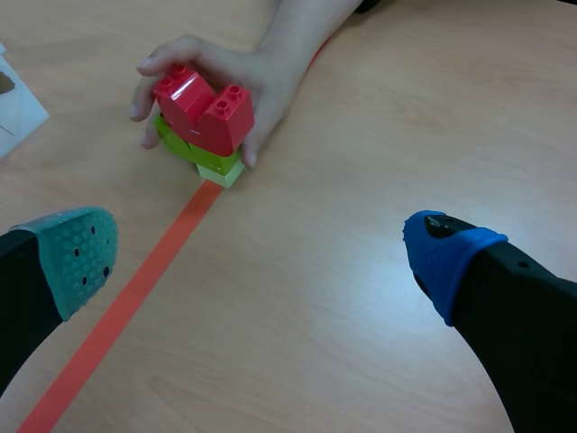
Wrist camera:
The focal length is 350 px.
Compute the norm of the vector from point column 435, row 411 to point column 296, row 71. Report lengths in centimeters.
31.1 centimeters

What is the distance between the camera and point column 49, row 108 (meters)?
0.381 meters

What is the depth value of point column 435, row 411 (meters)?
0.243 meters

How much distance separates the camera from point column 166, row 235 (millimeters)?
308 millimeters

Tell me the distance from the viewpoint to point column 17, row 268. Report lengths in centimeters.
7.4 centimeters

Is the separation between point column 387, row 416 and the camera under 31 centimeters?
yes

